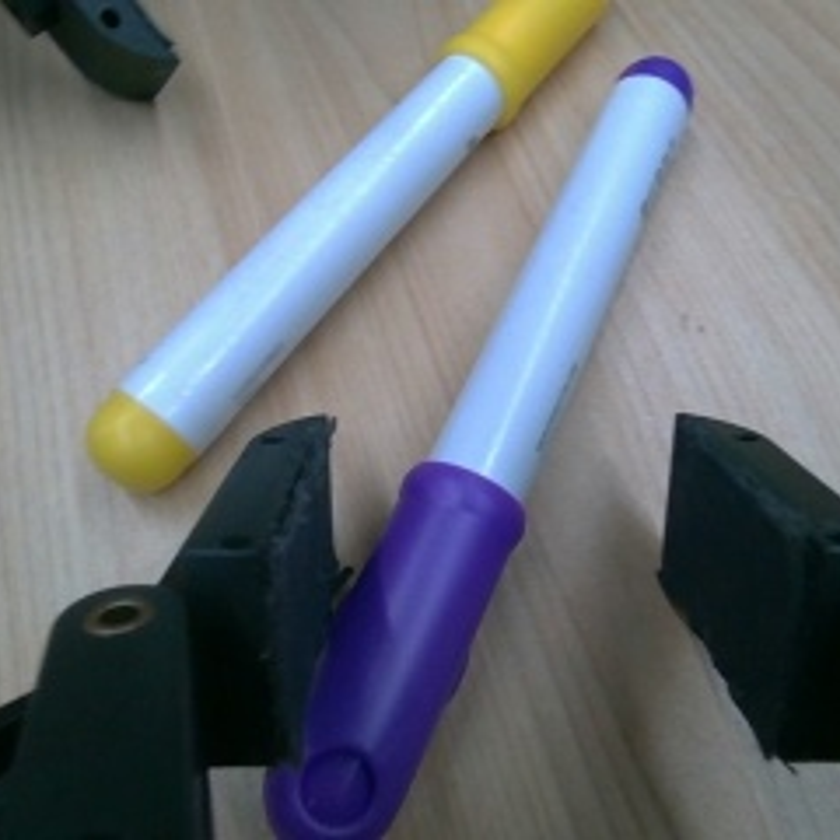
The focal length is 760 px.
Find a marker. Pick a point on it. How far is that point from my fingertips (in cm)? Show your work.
Where the fingertips would meet: at (495, 479), depth ≈ 11.2 cm
Marker: at (162, 418), depth ≈ 10.3 cm
Forward = object depth - fingertip depth = 10.3 - 11.2 = -0.9 cm
Right of the fingertips ≈ -4.6 cm
Down from the fingertips ≈ -0.9 cm
Distance = sqrt(forward^2 + right^2 + down^2) = sqrt((-0.9)^2 + (-4.6)^2 + (-0.9)^2) = 4.8 cm
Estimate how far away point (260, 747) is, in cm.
6.5
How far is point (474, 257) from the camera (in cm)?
13.1
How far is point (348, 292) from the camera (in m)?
0.13
